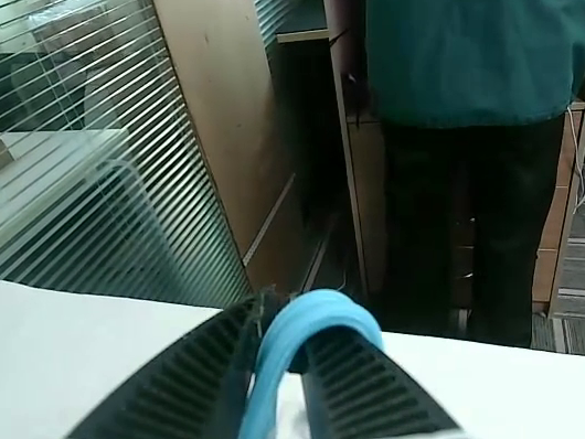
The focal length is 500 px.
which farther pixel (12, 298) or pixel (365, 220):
Pixel (365, 220).
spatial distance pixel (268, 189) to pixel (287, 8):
0.65 metres.
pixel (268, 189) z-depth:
1.56 metres.
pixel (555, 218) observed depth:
1.28 metres.
